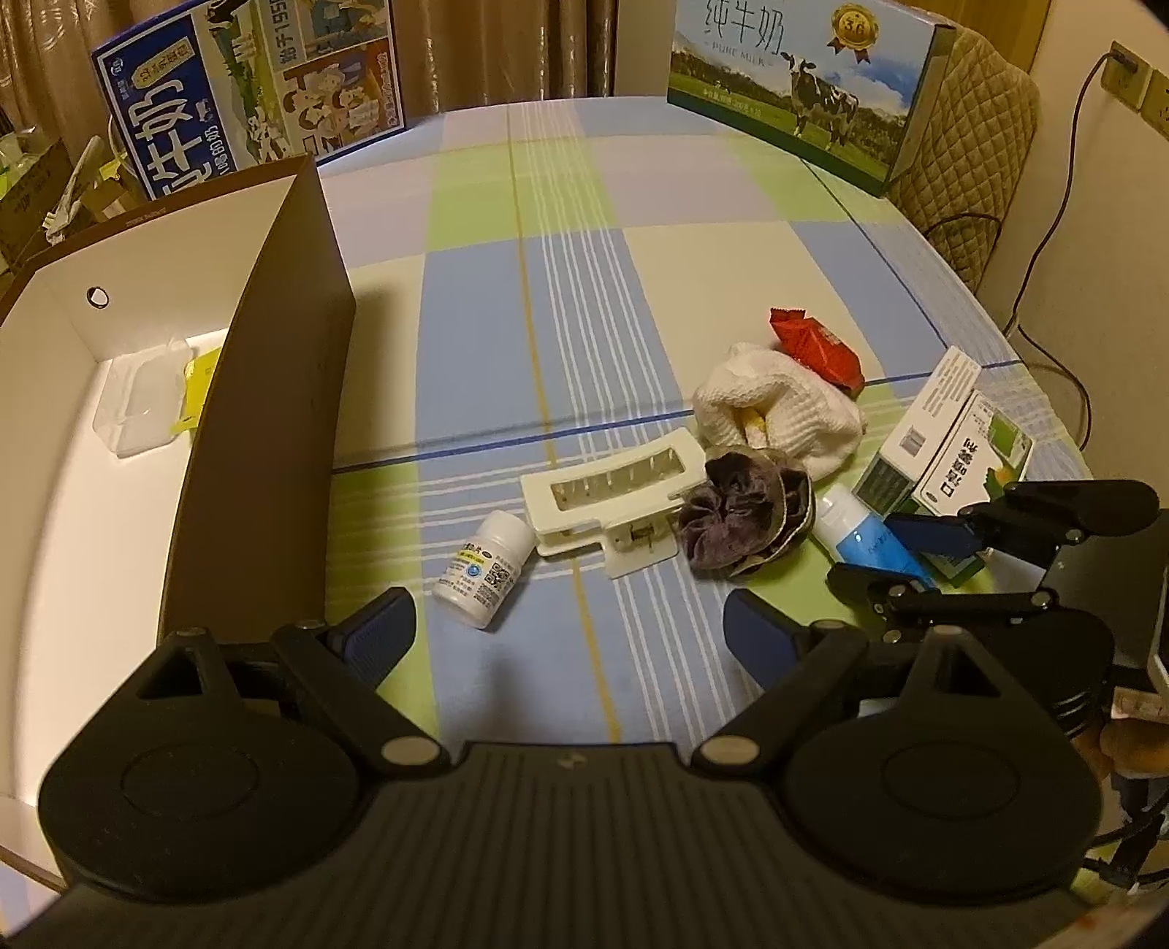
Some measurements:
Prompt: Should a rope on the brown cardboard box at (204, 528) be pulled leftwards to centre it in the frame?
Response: no

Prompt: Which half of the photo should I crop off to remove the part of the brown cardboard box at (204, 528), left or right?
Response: left

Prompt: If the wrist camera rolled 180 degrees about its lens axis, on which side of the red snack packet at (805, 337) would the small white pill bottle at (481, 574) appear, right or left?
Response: right

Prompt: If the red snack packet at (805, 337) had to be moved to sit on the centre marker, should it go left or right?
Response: left

